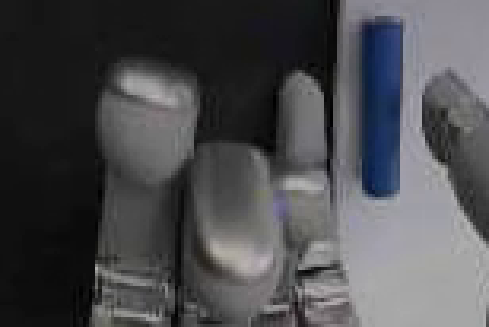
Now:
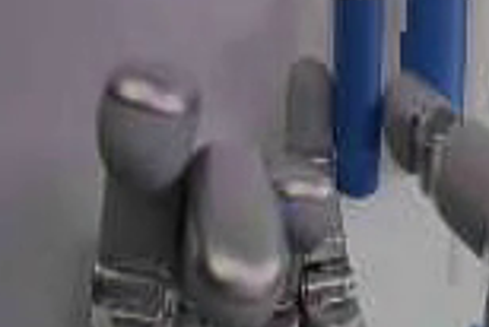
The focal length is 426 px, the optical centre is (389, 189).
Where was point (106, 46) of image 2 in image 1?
[452, 7]
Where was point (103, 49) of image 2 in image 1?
[450, 8]
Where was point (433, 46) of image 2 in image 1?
out of view
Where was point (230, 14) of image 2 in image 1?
out of view
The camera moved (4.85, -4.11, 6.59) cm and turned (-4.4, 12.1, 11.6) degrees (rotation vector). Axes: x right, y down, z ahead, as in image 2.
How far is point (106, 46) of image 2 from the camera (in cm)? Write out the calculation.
In image 1: (452, 7)
Lens distortion: too large to triangulate
Estimated depth: about 9.0 cm
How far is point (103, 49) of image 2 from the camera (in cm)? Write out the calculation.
In image 1: (450, 8)
Lens distortion: too large to triangulate
Estimated depth: about 9.0 cm
